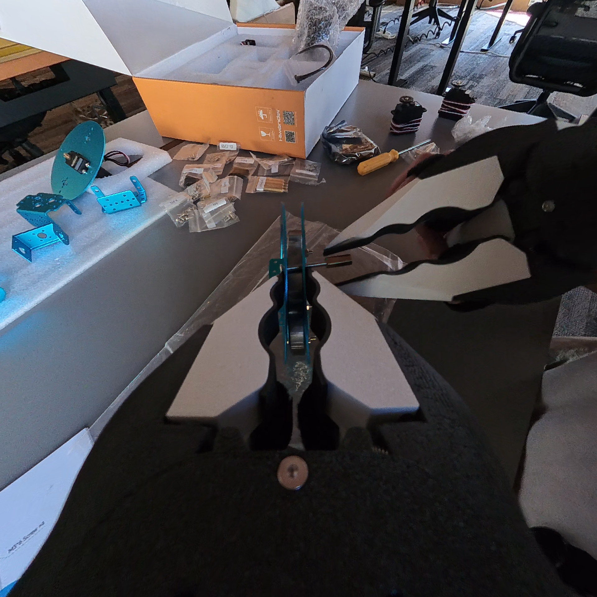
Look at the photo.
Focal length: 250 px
the point at x=514, y=587 depth value: 4 cm
d_depth(the point at x=374, y=143, the brass hex standoff at x=337, y=260): 27 cm
depth reading for the point at x=593, y=592: 12 cm
more remote of the point at x=416, y=315 and the point at x=327, y=72: The point at x=327, y=72
the point at x=366, y=141 camera range: 39 cm
